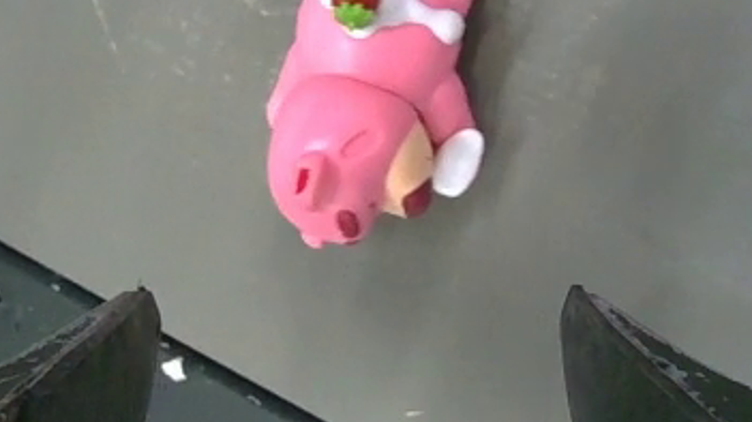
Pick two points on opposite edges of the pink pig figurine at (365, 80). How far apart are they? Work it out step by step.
Physical size ≈ 3.7 cm
Edge pixels: (281, 70), (466, 93)
Size in pixels = √((466 - 281)² + (93 - 70)²) = 186 px
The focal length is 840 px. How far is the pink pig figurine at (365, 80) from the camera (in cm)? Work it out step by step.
Distance = focal length × physical size / size in pixels = 840 × 3.7 / 186 = 16.7 cm
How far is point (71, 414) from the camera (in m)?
0.106
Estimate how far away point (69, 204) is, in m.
0.211
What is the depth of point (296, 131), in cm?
15.3
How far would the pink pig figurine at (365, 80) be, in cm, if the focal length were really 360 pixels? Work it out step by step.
Distance = focal length × physical size / size in pixels = 360 × 3.7 / 186 = 7.2 cm
